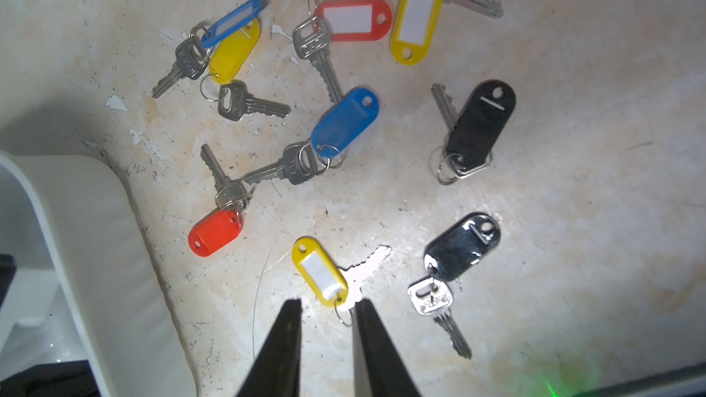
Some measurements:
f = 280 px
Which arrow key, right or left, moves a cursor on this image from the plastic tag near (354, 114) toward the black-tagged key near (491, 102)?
Right
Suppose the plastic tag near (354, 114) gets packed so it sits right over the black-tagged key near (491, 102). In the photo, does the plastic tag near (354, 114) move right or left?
Right
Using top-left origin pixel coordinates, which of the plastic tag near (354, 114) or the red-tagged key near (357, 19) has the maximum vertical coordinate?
The plastic tag
